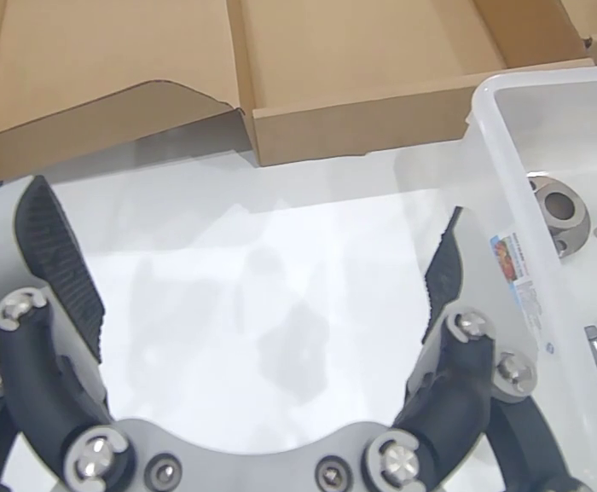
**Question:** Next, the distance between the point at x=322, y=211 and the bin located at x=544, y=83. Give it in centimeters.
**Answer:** 13.9 cm

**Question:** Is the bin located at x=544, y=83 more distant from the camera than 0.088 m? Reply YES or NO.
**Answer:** YES

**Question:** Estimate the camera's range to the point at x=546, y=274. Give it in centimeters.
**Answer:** 18.4 cm

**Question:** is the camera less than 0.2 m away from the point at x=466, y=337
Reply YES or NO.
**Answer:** YES

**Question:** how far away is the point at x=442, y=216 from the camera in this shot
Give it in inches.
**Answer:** 11.3 in

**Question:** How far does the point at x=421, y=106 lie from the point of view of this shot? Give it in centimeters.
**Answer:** 24.5 cm

